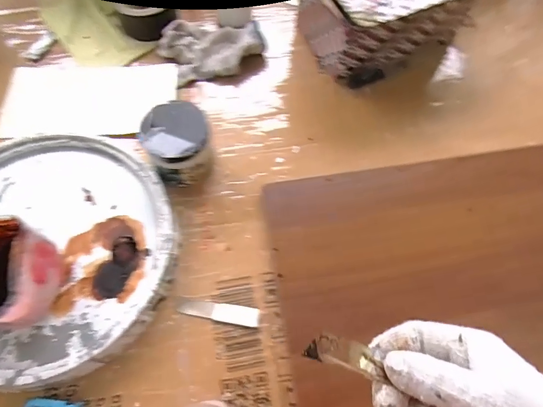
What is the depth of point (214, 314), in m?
0.432
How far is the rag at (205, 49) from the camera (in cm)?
56.7
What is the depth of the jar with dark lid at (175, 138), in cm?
46.4
